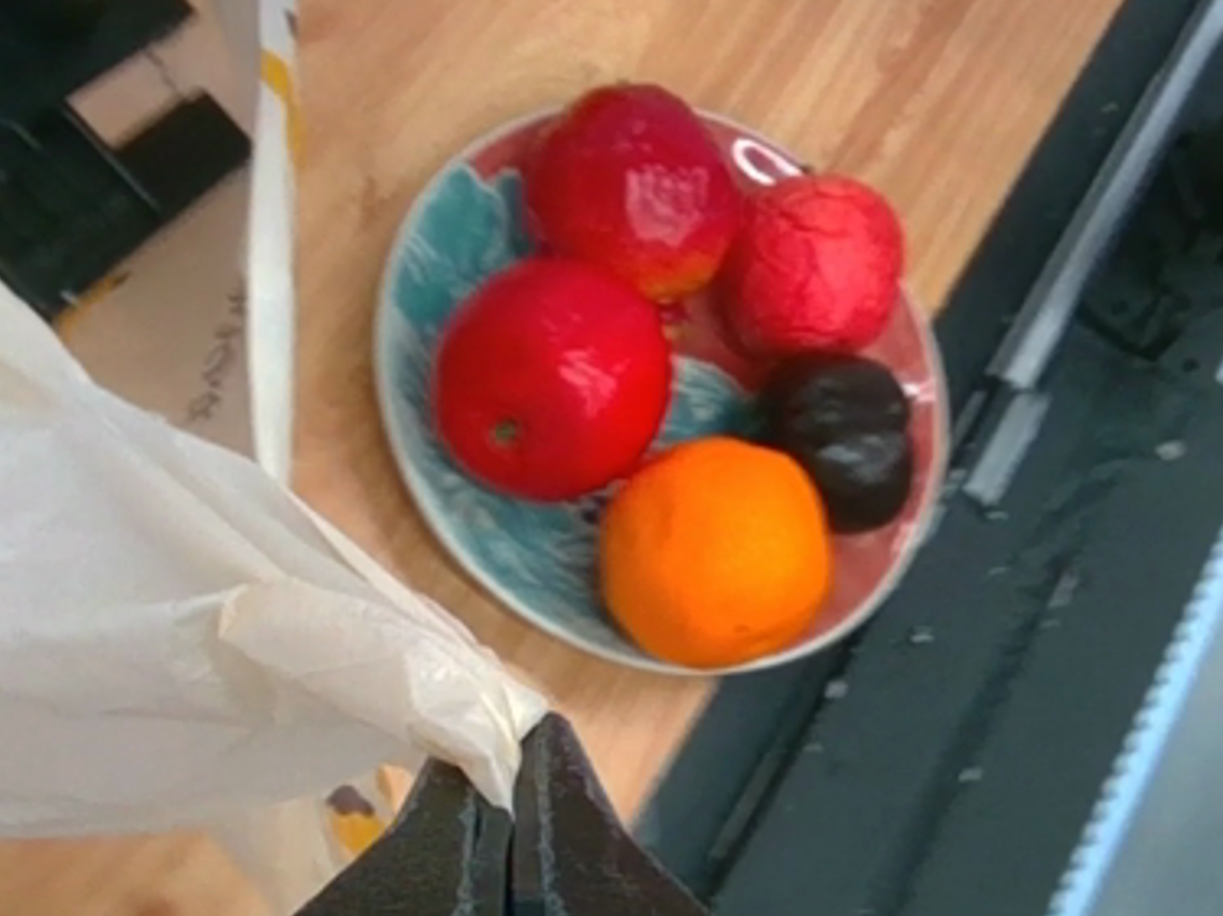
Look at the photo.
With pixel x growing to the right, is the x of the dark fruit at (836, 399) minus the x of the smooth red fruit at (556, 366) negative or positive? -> Positive
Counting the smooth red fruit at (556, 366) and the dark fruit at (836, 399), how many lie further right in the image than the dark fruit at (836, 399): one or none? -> None
